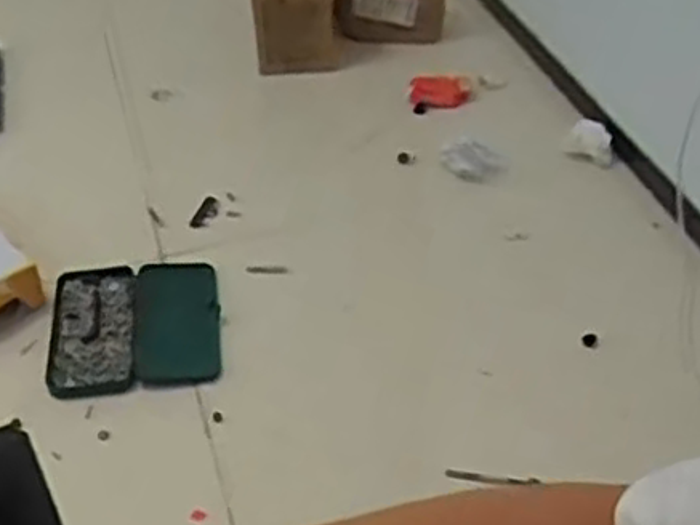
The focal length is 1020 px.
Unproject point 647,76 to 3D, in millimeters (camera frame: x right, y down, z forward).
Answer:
(418, -261, 1470)

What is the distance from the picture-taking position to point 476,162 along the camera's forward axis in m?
1.751

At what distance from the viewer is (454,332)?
1507 millimetres

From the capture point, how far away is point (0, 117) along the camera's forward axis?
1.873 m

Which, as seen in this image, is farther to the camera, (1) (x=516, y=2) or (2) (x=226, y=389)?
(1) (x=516, y=2)

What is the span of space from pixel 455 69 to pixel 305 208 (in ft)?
1.706

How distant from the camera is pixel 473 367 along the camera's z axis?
143.8 centimetres

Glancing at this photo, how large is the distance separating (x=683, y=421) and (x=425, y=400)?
346 millimetres

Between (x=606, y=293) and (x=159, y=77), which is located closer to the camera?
(x=606, y=293)

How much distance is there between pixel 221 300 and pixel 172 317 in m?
0.079

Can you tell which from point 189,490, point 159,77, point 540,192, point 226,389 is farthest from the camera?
point 159,77

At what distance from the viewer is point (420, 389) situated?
1.451 meters

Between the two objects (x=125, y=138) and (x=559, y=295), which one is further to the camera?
(x=125, y=138)

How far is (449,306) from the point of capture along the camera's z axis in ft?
5.095

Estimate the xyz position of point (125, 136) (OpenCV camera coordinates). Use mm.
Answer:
(-402, -225, 1827)

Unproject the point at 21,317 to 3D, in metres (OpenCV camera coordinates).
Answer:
(-0.479, 0.080, 1.468)

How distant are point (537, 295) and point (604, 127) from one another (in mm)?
361

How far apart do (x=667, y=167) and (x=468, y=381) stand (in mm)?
483

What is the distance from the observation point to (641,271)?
5.126 ft

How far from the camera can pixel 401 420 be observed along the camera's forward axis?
4.677 feet

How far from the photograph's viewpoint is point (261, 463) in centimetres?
135.4

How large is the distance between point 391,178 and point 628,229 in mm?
395

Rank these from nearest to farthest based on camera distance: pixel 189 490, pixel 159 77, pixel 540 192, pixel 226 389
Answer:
pixel 189 490, pixel 226 389, pixel 540 192, pixel 159 77
